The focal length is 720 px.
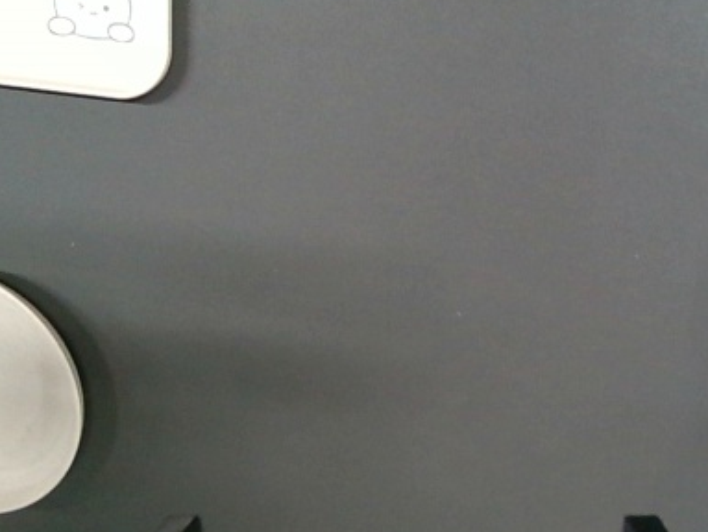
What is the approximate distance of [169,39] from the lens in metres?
0.49

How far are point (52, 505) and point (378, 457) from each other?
0.28 meters

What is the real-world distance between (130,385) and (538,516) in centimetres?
32.2

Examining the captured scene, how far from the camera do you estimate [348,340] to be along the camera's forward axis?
51.3 centimetres

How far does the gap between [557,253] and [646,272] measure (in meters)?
0.06

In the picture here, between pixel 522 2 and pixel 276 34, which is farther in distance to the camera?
pixel 276 34

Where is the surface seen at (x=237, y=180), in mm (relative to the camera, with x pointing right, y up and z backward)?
(-78, 58, -504)

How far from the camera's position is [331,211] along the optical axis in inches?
19.43

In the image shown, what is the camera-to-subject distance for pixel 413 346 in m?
0.50

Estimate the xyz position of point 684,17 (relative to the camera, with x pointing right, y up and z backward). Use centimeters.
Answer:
(19.9, 15.1, -41.4)

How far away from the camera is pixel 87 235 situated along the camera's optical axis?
54.0 centimetres

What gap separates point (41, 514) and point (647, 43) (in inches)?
22.89

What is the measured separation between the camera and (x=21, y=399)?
58.0 cm

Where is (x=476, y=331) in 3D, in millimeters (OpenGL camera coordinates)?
(85, -46, -490)

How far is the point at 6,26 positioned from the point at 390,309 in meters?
0.32

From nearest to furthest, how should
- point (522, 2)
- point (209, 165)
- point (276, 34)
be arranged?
point (522, 2) → point (276, 34) → point (209, 165)

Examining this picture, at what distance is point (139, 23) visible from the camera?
0.49 meters

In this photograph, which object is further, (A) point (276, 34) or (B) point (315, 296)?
(B) point (315, 296)

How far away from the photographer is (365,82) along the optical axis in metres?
0.47

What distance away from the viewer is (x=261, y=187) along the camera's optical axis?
50.1 cm

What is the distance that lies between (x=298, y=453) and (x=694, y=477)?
0.29 metres

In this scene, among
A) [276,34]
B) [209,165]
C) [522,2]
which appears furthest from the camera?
[209,165]

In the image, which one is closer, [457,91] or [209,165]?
[457,91]
